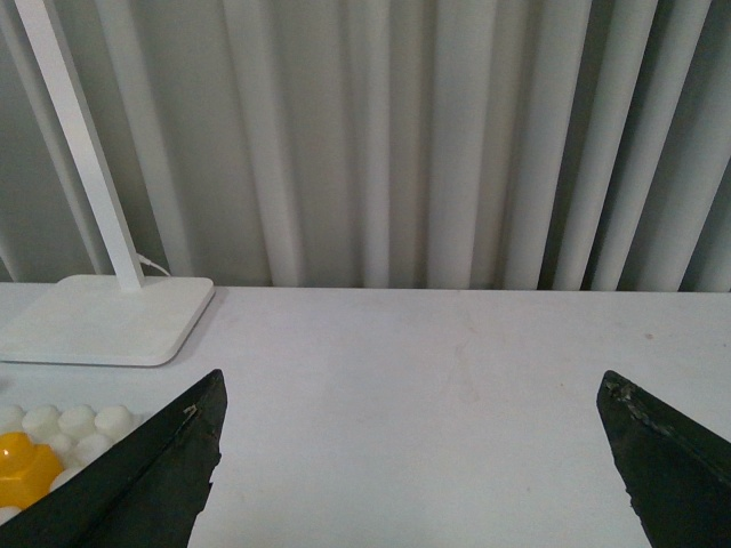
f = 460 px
Q: Find the depth of the surface at (70, 114).
1: 25.8 centimetres 2: 45.6 centimetres
A: 2
Q: I need to know which of the surface at (151, 79) and the surface at (631, 266) is farther from the camera.
1: the surface at (631, 266) 2: the surface at (151, 79)
A: 1
Q: What is the depth value of the surface at (334, 207)?
1: 112.7 centimetres 2: 62.4 centimetres
A: 2
Q: depth of the surface at (62, 283)
1: 98.1 centimetres 2: 60.0 centimetres
A: 2
Q: Find the depth of the surface at (56, 198).
1: 62.9 centimetres 2: 17.5 centimetres 3: 33.2 centimetres
A: 1
